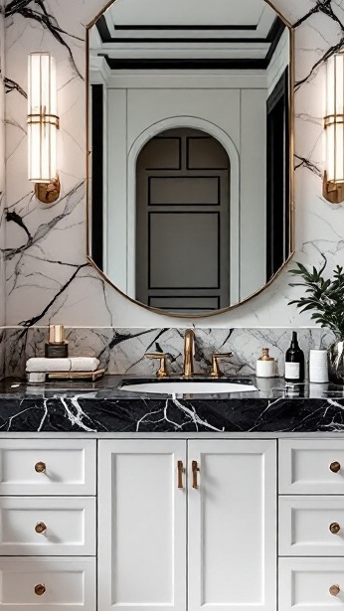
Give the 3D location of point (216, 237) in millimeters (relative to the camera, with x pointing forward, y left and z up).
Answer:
(3273, -168, 256)

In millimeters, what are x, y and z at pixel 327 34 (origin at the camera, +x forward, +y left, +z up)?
(3285, -593, 1035)

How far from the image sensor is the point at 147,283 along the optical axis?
3287 mm

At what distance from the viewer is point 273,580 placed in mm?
2834

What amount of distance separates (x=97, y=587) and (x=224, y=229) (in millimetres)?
1358

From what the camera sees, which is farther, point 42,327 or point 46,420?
point 42,327

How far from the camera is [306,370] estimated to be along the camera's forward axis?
3.32 meters

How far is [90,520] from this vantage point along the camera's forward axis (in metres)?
2.84

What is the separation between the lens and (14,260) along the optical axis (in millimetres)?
3328

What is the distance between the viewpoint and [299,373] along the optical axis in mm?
3149

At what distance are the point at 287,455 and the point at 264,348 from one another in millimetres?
565

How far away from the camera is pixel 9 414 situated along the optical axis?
2.82 meters

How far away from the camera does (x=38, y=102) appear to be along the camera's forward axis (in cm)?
317

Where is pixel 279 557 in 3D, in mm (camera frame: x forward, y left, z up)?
(2835, -352, -824)

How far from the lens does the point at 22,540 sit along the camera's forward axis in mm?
2848

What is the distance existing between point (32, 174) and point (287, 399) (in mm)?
1243

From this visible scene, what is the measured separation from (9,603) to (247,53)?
2.14 m

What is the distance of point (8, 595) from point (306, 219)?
1718 millimetres

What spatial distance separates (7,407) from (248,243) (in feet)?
3.62
